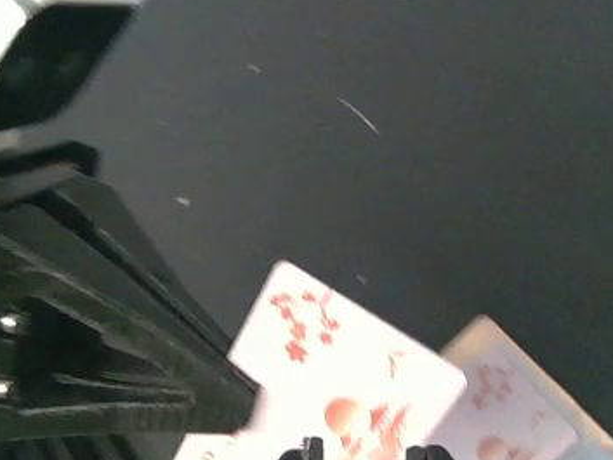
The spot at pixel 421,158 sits 37.5cm from the camera.
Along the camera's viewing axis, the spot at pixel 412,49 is 42.5cm out.
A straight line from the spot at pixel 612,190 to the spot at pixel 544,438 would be 12.1cm long.
